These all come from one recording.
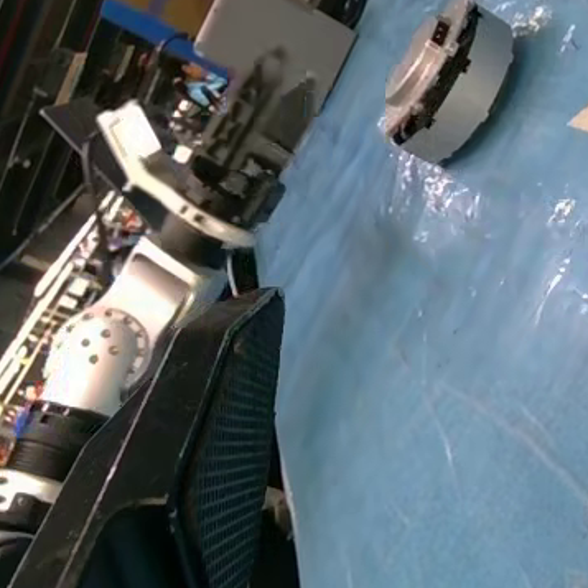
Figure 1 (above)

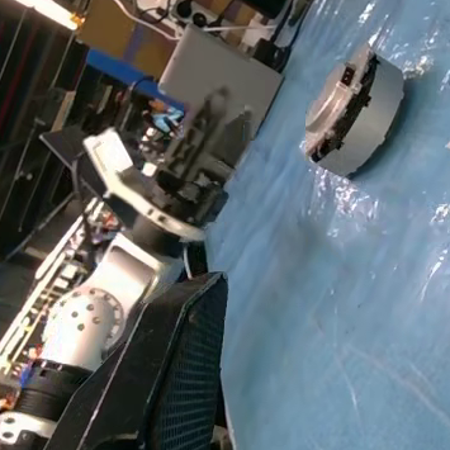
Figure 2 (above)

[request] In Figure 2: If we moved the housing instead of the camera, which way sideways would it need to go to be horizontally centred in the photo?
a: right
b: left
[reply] b
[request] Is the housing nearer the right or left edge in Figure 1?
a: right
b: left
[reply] a
